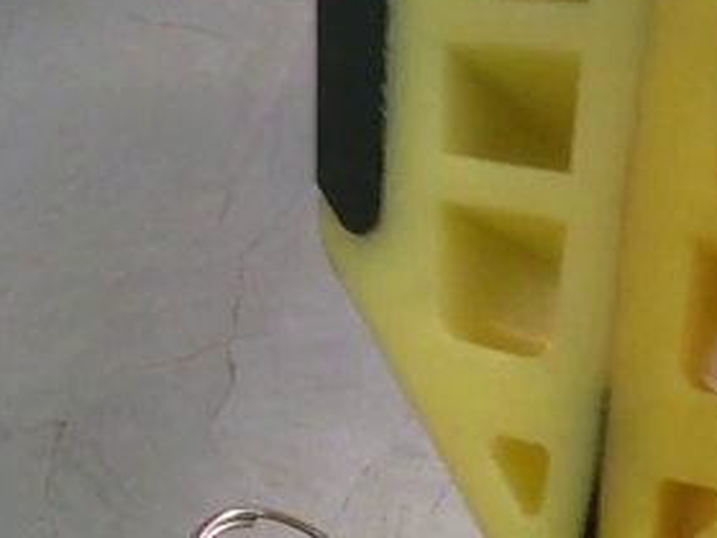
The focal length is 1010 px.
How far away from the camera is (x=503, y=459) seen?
2.94 inches

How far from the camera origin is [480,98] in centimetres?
7.5

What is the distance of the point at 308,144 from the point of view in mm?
390

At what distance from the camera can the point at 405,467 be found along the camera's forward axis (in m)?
0.305

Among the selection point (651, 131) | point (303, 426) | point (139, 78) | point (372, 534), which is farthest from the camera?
point (139, 78)

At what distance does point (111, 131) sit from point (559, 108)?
339 millimetres

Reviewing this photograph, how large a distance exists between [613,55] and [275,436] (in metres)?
0.260

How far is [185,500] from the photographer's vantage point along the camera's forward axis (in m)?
0.299

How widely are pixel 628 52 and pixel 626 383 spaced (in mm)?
22

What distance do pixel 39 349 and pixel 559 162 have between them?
0.926 feet

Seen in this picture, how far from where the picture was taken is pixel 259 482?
0.302 m

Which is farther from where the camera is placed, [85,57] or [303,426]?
[85,57]

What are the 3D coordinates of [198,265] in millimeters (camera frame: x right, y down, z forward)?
(-54, -1, 354)

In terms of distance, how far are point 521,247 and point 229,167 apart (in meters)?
0.312

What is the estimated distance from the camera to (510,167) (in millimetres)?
70

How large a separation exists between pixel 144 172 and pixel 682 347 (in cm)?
33.3

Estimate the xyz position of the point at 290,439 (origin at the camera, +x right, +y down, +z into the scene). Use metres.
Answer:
(-0.021, 0.053, 0.311)

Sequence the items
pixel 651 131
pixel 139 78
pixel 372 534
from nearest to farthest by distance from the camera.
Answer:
pixel 651 131 < pixel 372 534 < pixel 139 78

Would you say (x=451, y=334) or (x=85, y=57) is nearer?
(x=451, y=334)

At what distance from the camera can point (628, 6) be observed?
64 millimetres

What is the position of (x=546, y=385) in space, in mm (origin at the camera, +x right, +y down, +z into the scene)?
(14, 8, 71)

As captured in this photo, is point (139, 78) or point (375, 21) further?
point (139, 78)

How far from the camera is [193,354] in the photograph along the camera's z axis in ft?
1.087
